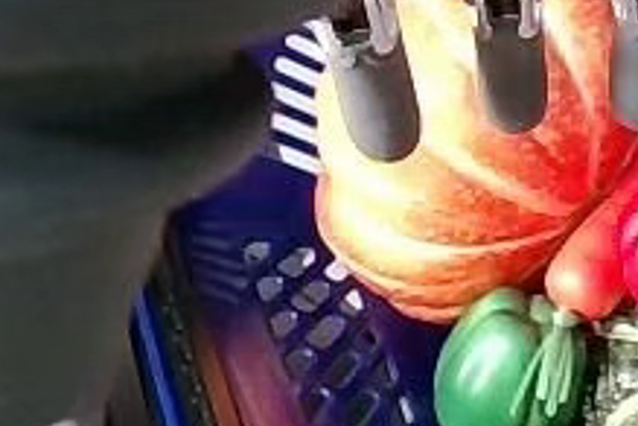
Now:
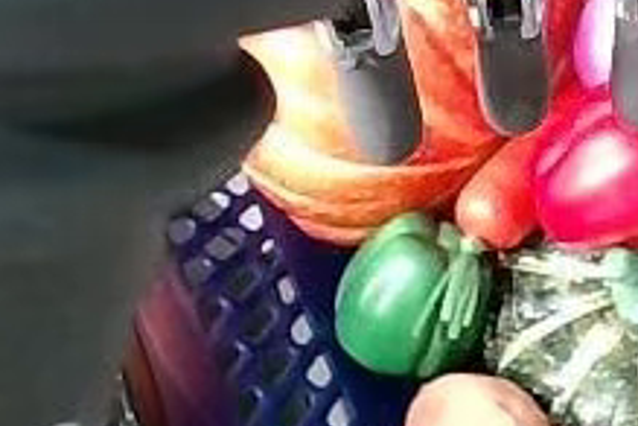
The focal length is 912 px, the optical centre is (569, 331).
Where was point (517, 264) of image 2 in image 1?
[611, 332]
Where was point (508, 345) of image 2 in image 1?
[608, 417]
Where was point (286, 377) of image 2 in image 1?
out of view
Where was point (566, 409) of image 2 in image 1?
out of view
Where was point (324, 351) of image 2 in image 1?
out of view
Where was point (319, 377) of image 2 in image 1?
out of view
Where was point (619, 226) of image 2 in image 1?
out of view
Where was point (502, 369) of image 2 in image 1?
out of view
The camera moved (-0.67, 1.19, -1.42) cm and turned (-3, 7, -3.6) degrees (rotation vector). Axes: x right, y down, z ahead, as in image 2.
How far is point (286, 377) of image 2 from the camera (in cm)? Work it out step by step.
In image 1: out of view, so can't triangulate
Estimated depth ~ 43.7 cm
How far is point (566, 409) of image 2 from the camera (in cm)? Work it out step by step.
In image 1: out of view, so can't triangulate
Estimated depth ~ 44.6 cm
